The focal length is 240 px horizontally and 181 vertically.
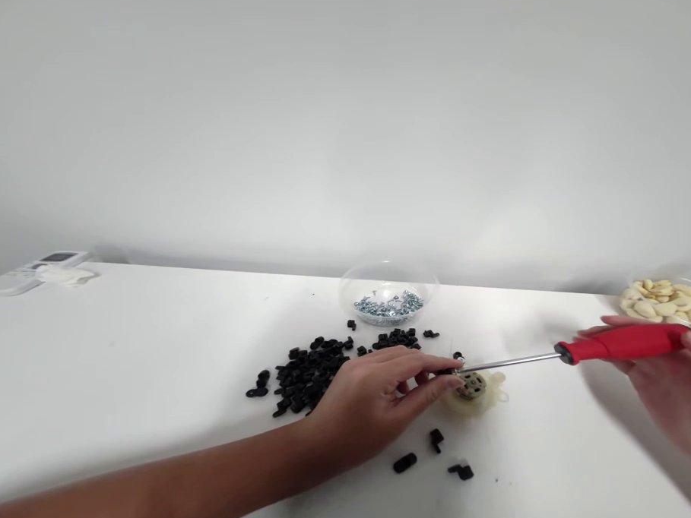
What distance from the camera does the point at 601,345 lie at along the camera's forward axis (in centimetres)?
16.1

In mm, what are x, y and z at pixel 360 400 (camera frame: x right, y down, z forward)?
(13, 145, 187)

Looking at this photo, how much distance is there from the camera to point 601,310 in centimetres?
28.9

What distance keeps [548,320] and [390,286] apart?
0.251 m

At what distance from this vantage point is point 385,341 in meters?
0.309

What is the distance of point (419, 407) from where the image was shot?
7.42 inches

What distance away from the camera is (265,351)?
1.081 feet

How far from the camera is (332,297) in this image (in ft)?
1.287

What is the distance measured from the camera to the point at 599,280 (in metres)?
0.382

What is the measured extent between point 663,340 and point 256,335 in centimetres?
43.5

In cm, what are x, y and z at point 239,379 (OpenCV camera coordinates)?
(-11.2, 17.8, 30.4)

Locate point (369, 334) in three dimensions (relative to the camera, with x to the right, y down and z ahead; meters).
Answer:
(0.033, 0.136, 0.323)

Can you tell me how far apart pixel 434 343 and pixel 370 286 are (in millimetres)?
155

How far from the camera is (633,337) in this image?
0.153 meters

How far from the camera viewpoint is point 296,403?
269 millimetres
